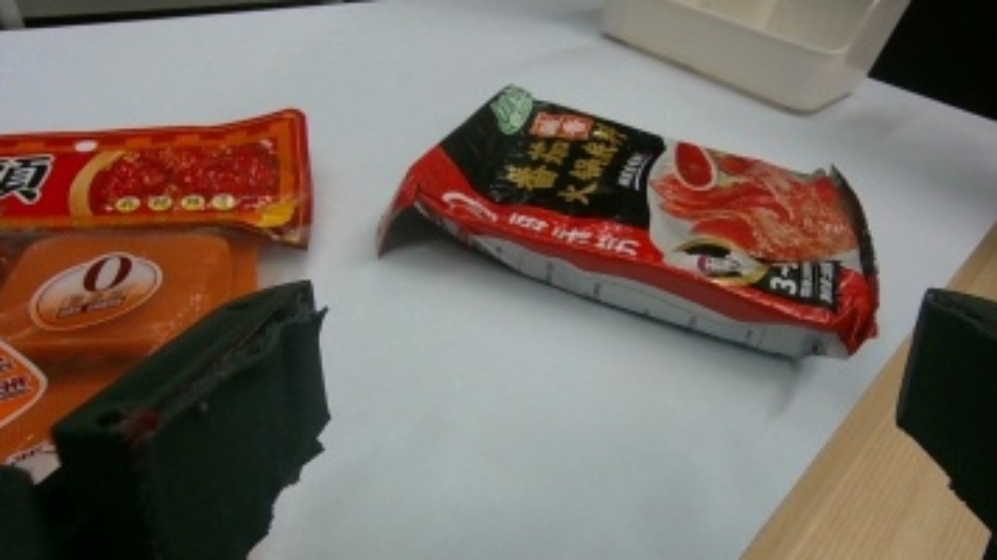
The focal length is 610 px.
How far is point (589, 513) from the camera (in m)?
0.179
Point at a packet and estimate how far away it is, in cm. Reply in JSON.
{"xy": [693, 236], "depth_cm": 25.7}
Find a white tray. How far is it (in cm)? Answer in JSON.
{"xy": [765, 43], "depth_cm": 45.7}
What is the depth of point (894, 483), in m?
0.231
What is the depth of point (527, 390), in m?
0.213
